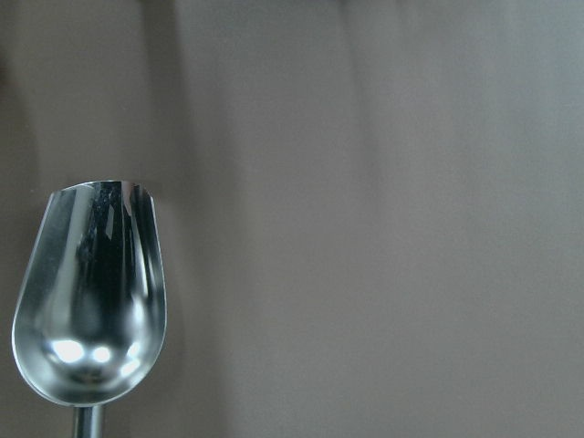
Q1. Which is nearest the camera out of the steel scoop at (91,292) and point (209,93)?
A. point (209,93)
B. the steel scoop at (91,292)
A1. B

